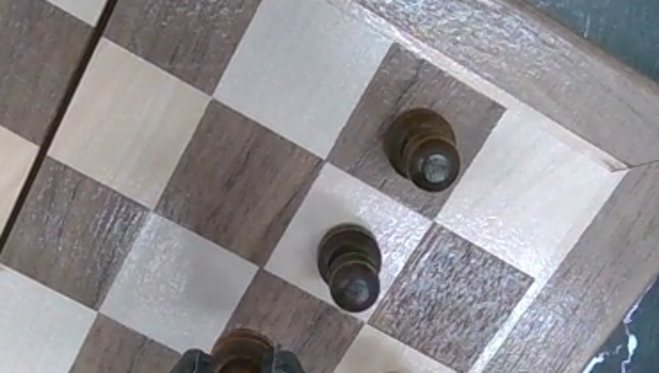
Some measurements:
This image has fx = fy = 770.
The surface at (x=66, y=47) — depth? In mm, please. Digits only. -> 174
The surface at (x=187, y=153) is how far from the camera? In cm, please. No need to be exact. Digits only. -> 18
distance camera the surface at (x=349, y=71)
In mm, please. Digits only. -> 178
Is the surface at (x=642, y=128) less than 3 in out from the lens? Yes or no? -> No.
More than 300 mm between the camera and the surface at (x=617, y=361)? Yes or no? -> No.
